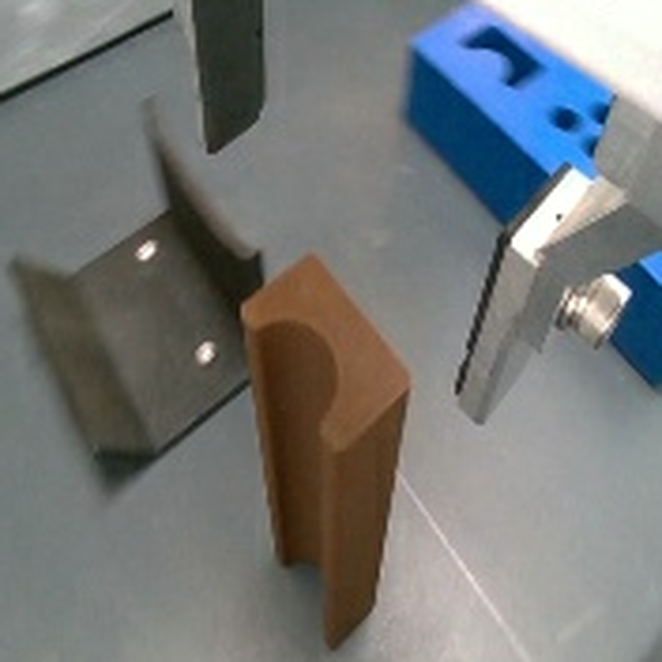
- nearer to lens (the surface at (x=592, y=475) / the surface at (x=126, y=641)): surface at (x=126, y=641)
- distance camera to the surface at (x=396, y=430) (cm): 18
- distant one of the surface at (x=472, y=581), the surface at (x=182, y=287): surface at (x=182, y=287)
